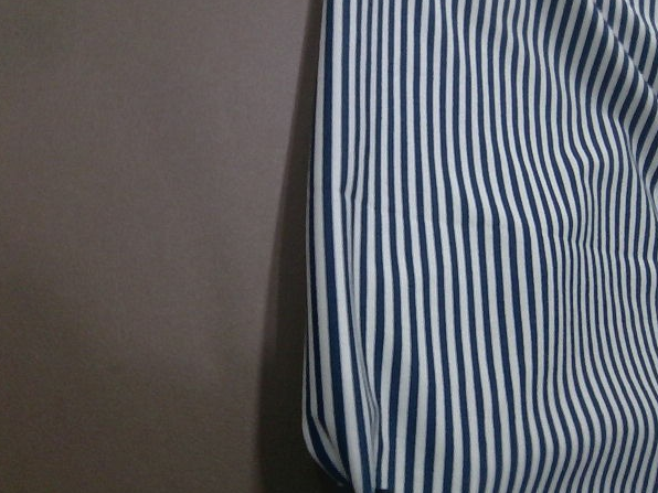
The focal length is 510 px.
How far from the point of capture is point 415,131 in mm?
207

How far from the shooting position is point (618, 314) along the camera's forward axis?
24.0 centimetres

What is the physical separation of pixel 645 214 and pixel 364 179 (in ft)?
0.517

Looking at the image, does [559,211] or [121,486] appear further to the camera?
[559,211]

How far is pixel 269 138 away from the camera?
17.9 centimetres

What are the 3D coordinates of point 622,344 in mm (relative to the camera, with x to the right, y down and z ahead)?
(136, 45, 237)

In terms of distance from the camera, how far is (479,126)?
22.2 centimetres

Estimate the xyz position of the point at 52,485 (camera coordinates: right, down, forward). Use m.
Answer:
(-0.074, 0.064, 0.137)

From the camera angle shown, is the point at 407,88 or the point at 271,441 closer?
the point at 271,441

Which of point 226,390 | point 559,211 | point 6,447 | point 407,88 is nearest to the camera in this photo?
point 6,447

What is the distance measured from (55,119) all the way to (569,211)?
207 mm

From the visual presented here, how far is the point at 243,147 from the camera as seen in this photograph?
17.5 centimetres

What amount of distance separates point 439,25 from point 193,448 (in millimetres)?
190

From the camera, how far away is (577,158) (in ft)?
0.792

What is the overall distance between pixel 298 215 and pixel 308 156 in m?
0.023

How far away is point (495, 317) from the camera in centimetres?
20.7

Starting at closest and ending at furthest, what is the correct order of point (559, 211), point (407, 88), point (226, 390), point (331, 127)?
point (226, 390), point (331, 127), point (407, 88), point (559, 211)

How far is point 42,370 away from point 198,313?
44 millimetres

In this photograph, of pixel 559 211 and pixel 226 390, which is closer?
pixel 226 390

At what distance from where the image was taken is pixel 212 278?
0.534 feet

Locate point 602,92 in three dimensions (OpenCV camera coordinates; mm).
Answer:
(135, -76, 252)

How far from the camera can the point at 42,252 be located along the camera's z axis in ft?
0.474

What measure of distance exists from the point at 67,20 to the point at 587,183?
222 millimetres
